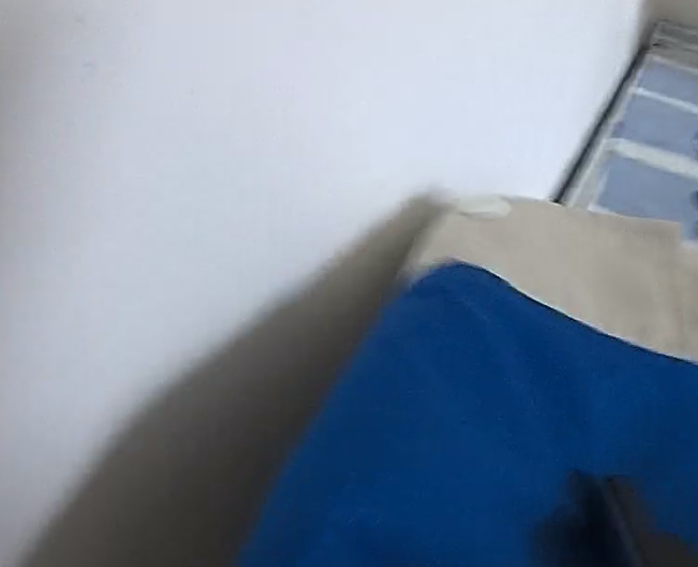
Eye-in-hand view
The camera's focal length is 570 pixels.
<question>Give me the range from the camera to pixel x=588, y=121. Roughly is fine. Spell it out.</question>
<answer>fifty-one centimetres</answer>
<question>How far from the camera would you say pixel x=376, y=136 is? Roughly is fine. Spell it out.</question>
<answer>seventeen centimetres</answer>
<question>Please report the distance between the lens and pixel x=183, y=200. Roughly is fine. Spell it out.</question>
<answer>eleven centimetres</answer>
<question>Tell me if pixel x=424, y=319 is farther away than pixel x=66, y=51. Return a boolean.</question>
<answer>true</answer>
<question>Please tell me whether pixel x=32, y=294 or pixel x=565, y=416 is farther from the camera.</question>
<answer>pixel x=565, y=416</answer>
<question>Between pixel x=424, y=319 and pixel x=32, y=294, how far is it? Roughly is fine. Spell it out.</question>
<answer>eight centimetres</answer>
